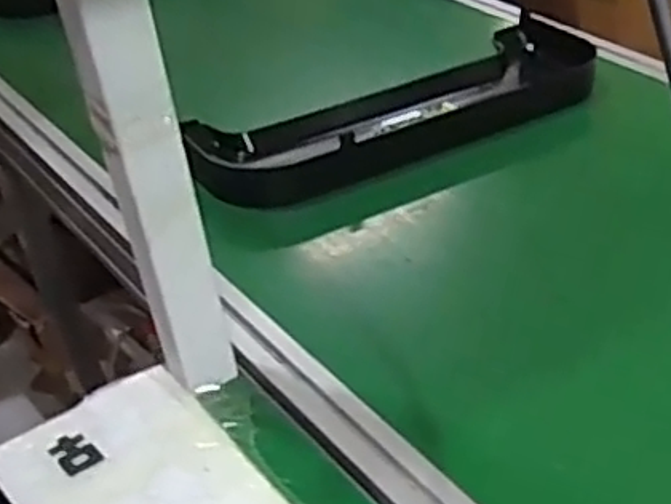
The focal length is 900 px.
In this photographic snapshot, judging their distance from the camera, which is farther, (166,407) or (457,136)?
(457,136)

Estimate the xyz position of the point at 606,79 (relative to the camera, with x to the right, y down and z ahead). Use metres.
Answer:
(0.326, -0.205, 1.080)

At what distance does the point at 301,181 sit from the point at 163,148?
345 mm

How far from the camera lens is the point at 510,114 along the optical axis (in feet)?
3.380

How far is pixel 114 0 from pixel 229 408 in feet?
0.938

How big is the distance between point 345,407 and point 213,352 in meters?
0.107

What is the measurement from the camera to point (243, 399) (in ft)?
2.235

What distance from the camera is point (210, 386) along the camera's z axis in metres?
0.690

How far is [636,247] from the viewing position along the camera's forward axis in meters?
0.854

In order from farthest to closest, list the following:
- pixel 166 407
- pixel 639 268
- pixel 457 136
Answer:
pixel 457 136
pixel 639 268
pixel 166 407

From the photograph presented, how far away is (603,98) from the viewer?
1.061 metres

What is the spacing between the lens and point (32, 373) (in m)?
2.064

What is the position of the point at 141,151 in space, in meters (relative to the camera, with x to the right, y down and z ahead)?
(-0.116, -0.059, 0.585)

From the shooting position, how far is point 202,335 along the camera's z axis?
66.6 cm

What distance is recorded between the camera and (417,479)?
584 mm

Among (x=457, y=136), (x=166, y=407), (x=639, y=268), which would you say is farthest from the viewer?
(x=457, y=136)

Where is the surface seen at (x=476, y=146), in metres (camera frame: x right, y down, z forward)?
(0.160, -0.116, 1.014)

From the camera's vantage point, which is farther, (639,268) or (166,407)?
(639,268)

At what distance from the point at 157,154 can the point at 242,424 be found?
199 mm

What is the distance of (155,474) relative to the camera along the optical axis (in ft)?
1.985

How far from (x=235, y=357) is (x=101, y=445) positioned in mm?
114

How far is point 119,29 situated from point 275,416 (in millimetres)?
279
